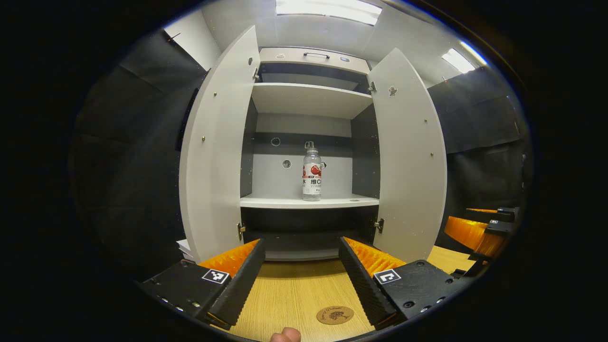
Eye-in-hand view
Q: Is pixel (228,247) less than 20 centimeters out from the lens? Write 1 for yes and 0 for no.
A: 0
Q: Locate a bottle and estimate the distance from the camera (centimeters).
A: (311,174), 46.6 centimeters
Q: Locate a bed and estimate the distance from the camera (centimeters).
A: Not visible.
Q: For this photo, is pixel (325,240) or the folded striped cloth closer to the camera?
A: Not visible.
